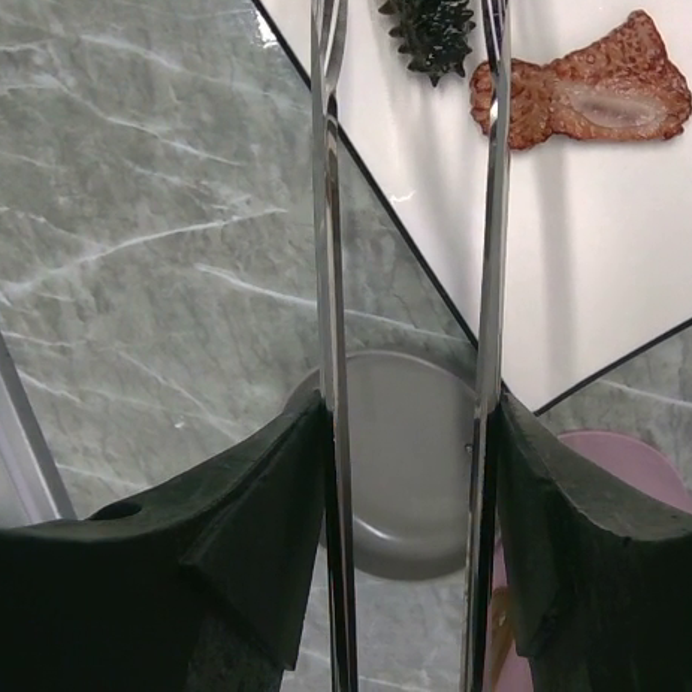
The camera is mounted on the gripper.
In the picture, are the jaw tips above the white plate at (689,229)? no
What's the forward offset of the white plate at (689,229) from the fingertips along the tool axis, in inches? 3.9 in
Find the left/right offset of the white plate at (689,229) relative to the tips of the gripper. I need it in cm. right by 10.7 cm
